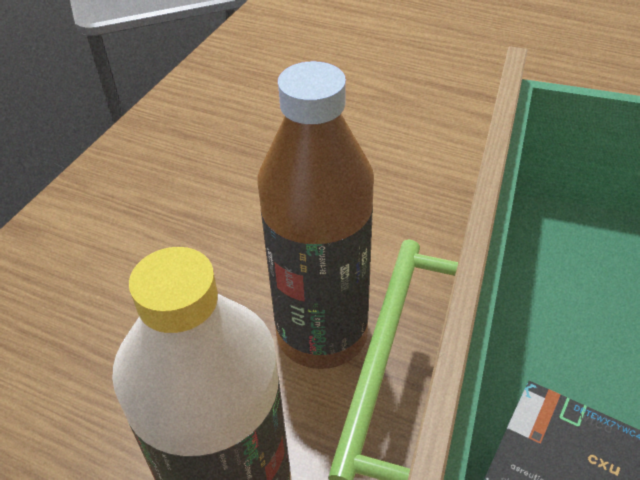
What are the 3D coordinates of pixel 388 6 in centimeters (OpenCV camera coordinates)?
(7.3, -24.8, 73.0)

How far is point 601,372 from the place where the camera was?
39.8 centimetres

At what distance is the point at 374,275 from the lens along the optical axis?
0.47m

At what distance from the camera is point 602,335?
0.41 meters

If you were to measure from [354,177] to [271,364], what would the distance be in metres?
0.10

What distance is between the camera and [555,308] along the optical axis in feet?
1.41

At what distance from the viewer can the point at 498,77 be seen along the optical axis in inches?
24.90

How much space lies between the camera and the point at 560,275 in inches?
17.67

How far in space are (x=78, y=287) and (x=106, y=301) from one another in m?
0.03

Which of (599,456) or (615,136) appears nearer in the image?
(599,456)

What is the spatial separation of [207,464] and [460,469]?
0.332ft

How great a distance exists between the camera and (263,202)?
13.40 inches

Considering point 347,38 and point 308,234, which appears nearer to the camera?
point 308,234

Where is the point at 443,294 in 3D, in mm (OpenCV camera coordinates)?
(82, 36, 458)

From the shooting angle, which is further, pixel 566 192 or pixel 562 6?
pixel 562 6

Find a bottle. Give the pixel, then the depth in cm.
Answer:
(199, 377), 25.5 cm

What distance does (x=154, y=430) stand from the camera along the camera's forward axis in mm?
262

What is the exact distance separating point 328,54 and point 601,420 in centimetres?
46.3
